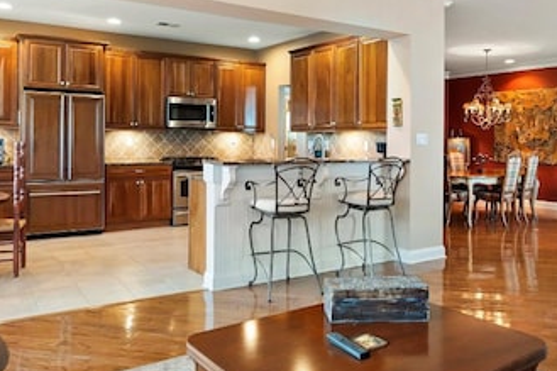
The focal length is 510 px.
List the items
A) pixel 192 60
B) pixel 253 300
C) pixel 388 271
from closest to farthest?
pixel 253 300
pixel 388 271
pixel 192 60

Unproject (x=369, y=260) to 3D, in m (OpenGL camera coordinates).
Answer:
(0.93, -0.74, -5.18)

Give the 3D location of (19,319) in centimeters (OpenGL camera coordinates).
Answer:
(-176, -90, -362)

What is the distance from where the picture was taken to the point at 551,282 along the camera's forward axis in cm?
445

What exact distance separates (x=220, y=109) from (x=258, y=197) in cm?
376

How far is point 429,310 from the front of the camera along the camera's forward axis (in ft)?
7.05

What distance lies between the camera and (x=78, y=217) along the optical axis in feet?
21.9

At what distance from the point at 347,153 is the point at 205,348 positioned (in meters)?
5.05

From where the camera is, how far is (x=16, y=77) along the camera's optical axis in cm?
643

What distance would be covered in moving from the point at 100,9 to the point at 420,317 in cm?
522

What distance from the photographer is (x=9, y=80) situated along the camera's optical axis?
641 centimetres

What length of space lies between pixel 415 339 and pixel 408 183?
10.7 feet

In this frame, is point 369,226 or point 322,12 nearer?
point 322,12

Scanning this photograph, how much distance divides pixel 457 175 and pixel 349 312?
5.72 meters

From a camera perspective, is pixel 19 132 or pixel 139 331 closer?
pixel 139 331

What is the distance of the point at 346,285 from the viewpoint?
215 cm

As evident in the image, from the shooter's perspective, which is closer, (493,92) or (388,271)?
(388,271)

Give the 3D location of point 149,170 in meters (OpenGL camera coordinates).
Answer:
(-1.81, 0.24, -7.23)

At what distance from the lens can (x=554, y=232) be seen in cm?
674

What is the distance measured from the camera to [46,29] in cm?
660

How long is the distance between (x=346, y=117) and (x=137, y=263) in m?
2.86

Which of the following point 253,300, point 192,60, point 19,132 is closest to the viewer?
point 253,300

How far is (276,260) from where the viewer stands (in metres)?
4.68
